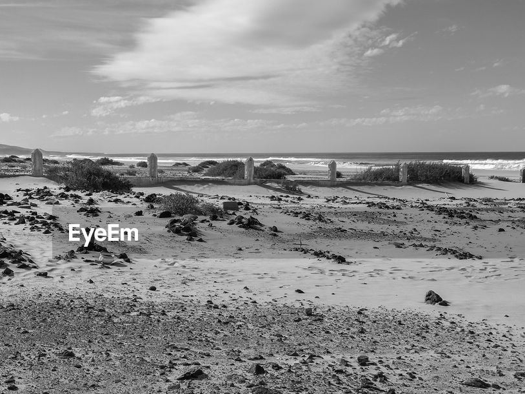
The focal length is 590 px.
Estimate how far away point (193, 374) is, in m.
4.83
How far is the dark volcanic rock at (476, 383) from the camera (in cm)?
482.4
